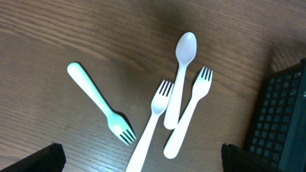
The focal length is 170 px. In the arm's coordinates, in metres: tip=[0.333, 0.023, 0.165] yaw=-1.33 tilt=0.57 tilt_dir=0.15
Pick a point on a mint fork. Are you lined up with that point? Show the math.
Mint fork: at (98, 104)
Spot straight below the gripper: (133, 127)
Gap right in the image ~ -0.056 m
Gap up in the image ~ 0.035 m
Image right, in the arm's axes = (cos(yaw), sin(yaw)) = (cos(-1.33), sin(-1.33)) = (0.238, -0.971)
Image up, in the arm's axes = (-sin(yaw), cos(yaw)) = (0.971, 0.238)
Move = gap right * image right + gap up * image up = -0.056 * (0.238, -0.971) + 0.035 * (0.971, 0.238) = (0.021, 0.063) m
New position = tip + move = (0.333, 0.023) + (0.021, 0.063) = (0.354, 0.086) m
Length of the move = sqrt(0.021**2 + 0.063**2) = 0.066 m
Lined up (within 0.02 m)? 0.066 >= 0.02, so no
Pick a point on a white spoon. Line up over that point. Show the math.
White spoon: at (180, 72)
Spot straight below the gripper: (133, 127)
Gap right in the image ~ 0.075 m
Gap up in the image ~ 0.088 m
Image right, in the arm's axes = (cos(yaw), sin(yaw)) = (cos(-1.33), sin(-1.33)) = (0.238, -0.971)
Image up, in the arm's axes = (-sin(yaw), cos(yaw)) = (0.971, 0.238)
Move = gap right * image right + gap up * image up = 0.075 * (0.238, -0.971) + 0.088 * (0.971, 0.238) = (0.103, -0.052) m
New position = tip + move = (0.333, 0.023) + (0.103, -0.052) = (0.436, -0.029) m
Length of the move = sqrt(0.103**2 + (-0.052)**2) = 0.115 m
Lined up already (within 0.02 m)? 0.115 >= 0.02, so no
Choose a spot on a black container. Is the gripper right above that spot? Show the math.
Black container: at (285, 119)
Spot straight below the gripper: (133, 127)
Gap right in the image ~ 0.188 m
Gap up in the image ~ 0.015 m
Image right, in the arm's axes = (cos(yaw), sin(yaw)) = (cos(-1.33), sin(-1.33)) = (0.238, -0.971)
Image up, in the arm's axes = (-sin(yaw), cos(yaw)) = (0.971, 0.238)
Move = gap right * image right + gap up * image up = 0.188 * (0.238, -0.971) + 0.015 * (0.971, 0.238) = (0.059, -0.179) m
New position = tip + move = (0.333, 0.023) + (0.059, -0.179) = (0.392, -0.156) m
Length of the move = sqrt(0.059**2 + (-0.179)**2) = 0.188 m
Lined up (within 0.02 m)? 0.188 >= 0.02, so no
